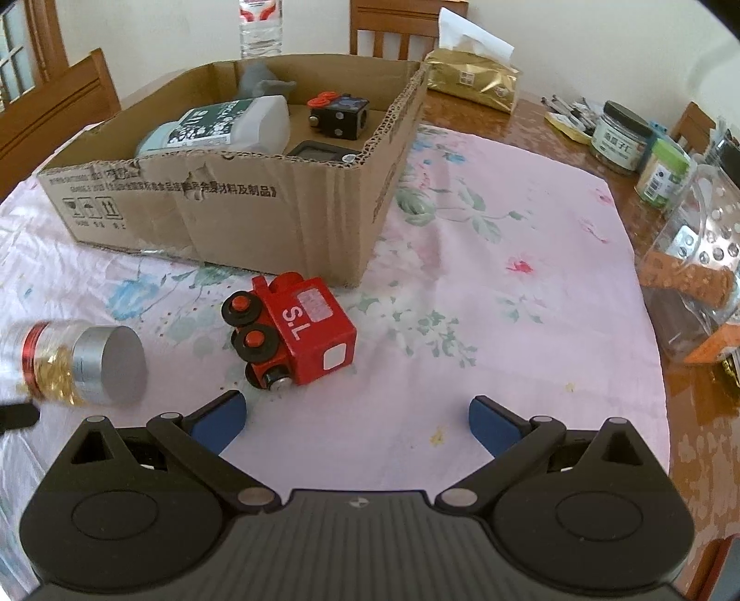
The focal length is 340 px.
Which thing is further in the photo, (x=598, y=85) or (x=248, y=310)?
(x=598, y=85)

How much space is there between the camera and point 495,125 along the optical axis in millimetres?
342

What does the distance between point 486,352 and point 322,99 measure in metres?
0.243

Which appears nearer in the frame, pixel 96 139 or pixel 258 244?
pixel 258 244

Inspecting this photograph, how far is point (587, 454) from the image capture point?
0.062 metres

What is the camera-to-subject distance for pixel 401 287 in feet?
0.624

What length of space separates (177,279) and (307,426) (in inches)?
4.86

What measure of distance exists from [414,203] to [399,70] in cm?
16.6

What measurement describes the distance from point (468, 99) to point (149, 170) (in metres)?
0.416

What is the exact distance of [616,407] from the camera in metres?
0.147

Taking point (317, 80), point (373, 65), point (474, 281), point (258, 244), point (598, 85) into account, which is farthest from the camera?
point (598, 85)

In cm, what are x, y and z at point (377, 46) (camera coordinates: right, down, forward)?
(6.4, -92.0, 90.3)

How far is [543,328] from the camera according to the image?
0.176 meters

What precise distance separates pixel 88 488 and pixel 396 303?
0.531 feet

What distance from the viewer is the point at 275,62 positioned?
0.286 meters

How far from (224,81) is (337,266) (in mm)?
323

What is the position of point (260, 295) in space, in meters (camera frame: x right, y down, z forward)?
(-0.044, -0.010, 0.151)

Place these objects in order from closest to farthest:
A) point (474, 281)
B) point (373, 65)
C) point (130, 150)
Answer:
point (474, 281), point (130, 150), point (373, 65)

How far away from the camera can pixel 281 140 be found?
0.742 ft

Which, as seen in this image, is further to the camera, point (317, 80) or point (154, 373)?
point (317, 80)

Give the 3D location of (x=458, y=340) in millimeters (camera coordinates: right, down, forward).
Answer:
(51, 12, 172)

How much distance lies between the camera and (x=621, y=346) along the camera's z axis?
16.9 centimetres

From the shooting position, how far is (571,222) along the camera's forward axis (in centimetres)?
23.7
